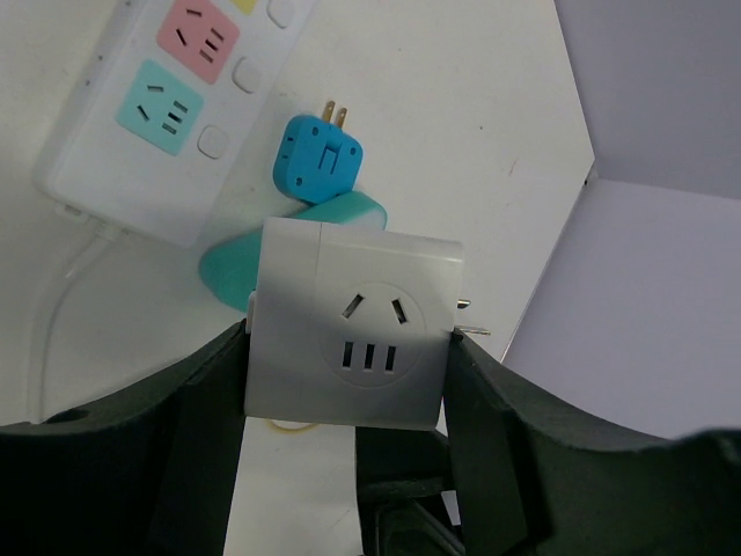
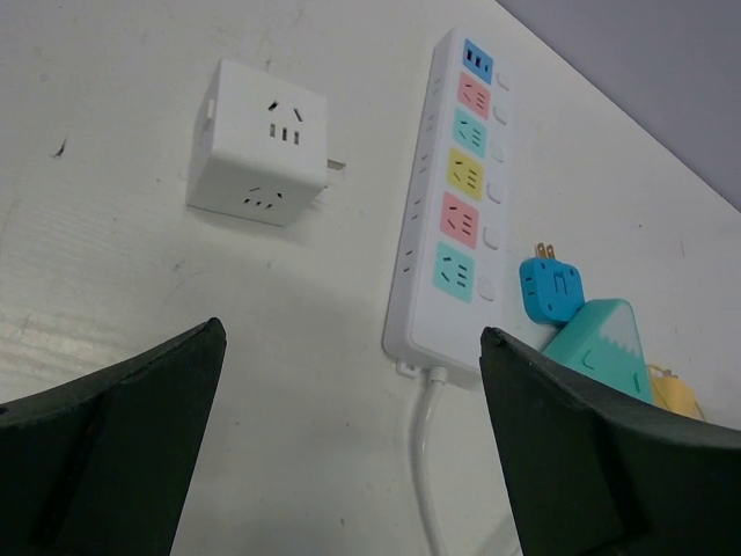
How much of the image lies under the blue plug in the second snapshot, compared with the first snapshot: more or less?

less

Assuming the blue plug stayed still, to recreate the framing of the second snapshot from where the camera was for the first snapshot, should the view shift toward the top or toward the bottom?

toward the top

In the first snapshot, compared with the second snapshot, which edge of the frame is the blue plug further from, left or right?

right

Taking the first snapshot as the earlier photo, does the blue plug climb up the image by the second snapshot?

no

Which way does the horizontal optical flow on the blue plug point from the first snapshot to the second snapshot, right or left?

right

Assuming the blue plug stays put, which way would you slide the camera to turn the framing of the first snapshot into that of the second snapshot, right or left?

left

